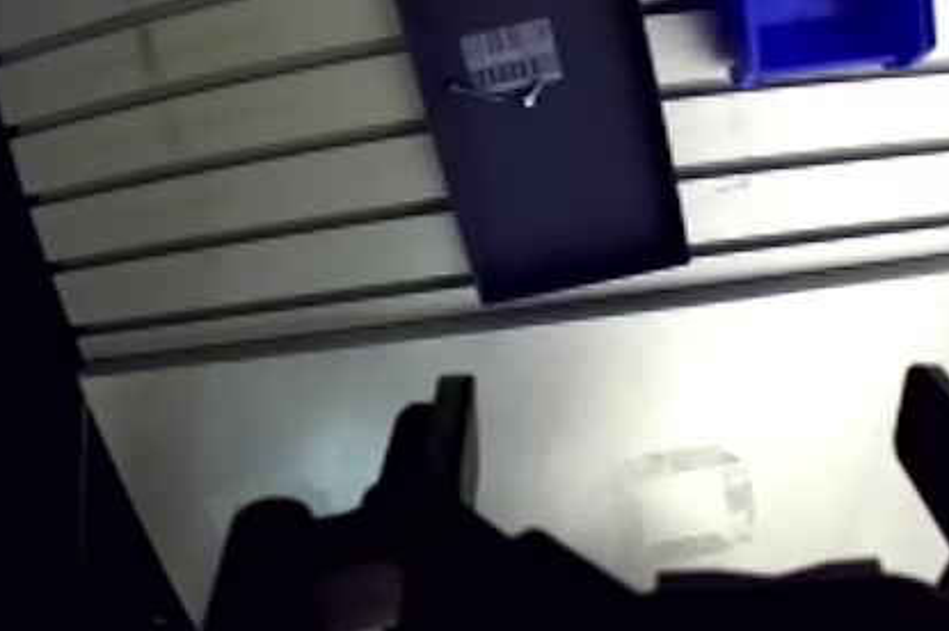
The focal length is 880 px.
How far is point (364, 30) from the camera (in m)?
0.479
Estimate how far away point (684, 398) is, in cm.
56.2
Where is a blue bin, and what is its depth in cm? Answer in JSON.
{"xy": [824, 56], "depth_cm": 44.8}
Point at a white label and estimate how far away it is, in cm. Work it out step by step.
Position in the image: (506, 44)
Endpoints: (466, 69), (555, 47)
Apparent size = sqrt((555 - 466)**2 + (69 - 47)**2) = 92 px
True size ~ 5.1 cm
Depth = focal length * true size / apparent size = 880 * 5.1 / 92 = 48.8 cm
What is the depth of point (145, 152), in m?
0.510
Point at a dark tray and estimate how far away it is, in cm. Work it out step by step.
Position in the image: (568, 195)
Endpoints: (430, 132), (655, 78)
Apparent size = sqrt((655 - 430)**2 + (132 - 78)**2) = 231 px
True size ~ 12.9 cm
Depth = focal length * true size / apparent size = 880 * 12.9 / 231 = 49.1 cm
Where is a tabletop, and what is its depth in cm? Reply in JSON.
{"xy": [833, 355], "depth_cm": 54.8}
